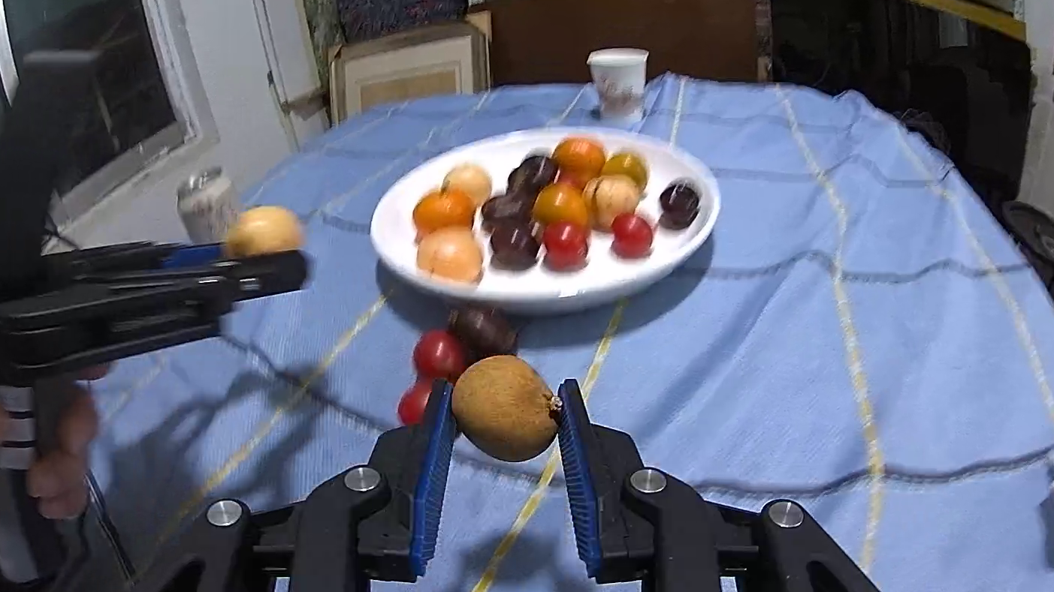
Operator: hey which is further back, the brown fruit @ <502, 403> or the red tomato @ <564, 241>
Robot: The red tomato sits farther back.
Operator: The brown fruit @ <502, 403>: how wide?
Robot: 0.03 m, roughly.
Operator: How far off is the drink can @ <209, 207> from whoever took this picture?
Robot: Looks like 0.36 m.
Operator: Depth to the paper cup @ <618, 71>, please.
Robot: Approximately 0.50 m.
